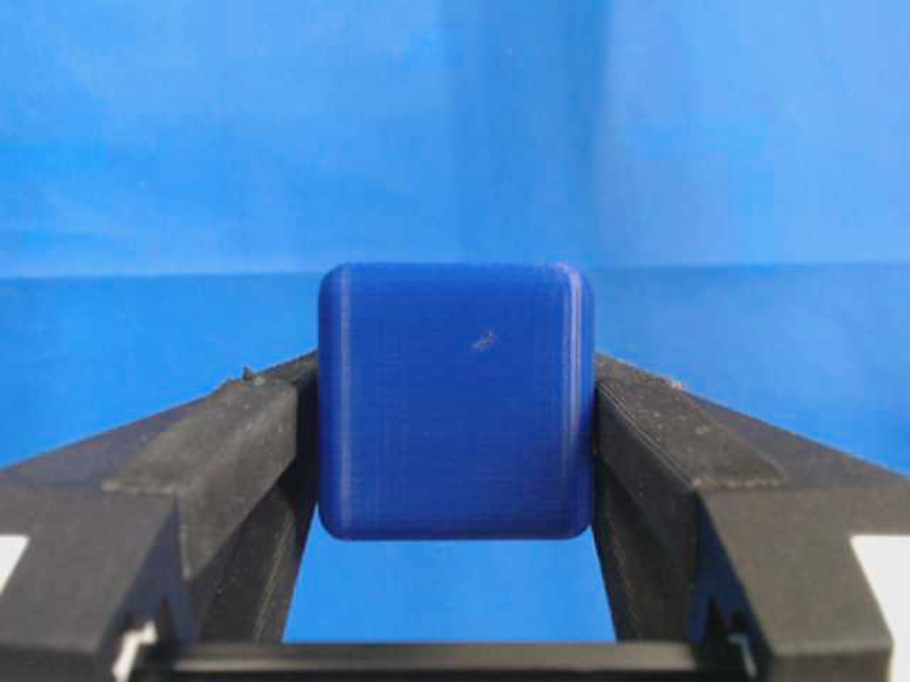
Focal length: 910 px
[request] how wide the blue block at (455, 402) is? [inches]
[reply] Roughly 1.6 in
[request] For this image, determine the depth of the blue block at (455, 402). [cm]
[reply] Roughly 13.5 cm
